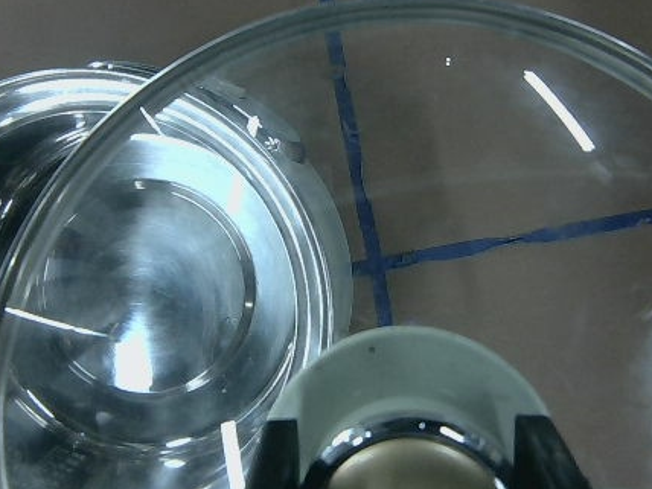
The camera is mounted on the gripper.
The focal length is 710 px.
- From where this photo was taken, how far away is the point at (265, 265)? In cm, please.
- Roughly 40.3 cm.
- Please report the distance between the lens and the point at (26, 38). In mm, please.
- Roughly 469 mm.
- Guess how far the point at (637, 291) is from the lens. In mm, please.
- Roughly 454 mm.
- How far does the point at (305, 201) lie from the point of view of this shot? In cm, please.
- Roughly 33.6 cm.
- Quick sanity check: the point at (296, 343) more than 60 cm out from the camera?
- No.
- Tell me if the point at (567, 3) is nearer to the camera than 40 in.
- Yes.
